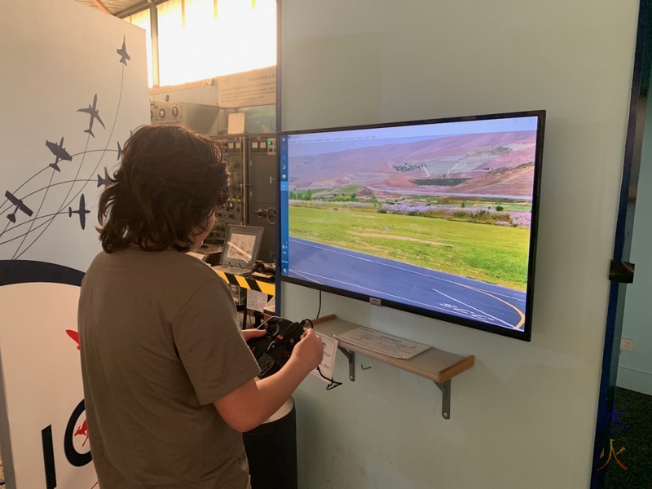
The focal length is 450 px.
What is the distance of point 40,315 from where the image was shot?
1.55 m

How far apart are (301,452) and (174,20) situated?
427cm

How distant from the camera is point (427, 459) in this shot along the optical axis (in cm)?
157

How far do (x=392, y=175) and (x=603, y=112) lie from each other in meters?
0.58

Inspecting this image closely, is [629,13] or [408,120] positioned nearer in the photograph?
[629,13]

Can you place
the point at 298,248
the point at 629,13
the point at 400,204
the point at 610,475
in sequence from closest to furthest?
the point at 629,13, the point at 400,204, the point at 298,248, the point at 610,475

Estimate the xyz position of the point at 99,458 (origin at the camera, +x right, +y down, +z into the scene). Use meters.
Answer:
(-0.52, 0.49, 1.02)

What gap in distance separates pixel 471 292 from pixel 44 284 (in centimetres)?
143

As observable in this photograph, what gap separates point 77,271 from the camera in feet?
5.56

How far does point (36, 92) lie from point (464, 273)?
151 cm

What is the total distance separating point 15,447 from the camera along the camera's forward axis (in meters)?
1.48

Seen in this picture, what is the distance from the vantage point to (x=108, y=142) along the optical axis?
178cm

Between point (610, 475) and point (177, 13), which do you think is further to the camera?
point (177, 13)

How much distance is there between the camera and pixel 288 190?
176 centimetres

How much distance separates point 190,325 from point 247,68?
11.0 ft

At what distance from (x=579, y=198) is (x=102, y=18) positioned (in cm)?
178

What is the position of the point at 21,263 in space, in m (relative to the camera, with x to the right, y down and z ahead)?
(-1.01, 0.06, 1.48)

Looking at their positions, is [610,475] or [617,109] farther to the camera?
[610,475]

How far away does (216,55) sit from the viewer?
4.05 metres

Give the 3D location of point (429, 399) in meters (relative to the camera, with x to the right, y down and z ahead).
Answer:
(0.36, 0.54, 1.54)

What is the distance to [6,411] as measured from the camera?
1.45m

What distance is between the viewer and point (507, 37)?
1.25m

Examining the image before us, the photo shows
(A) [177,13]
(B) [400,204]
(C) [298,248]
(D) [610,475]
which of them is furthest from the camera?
(A) [177,13]
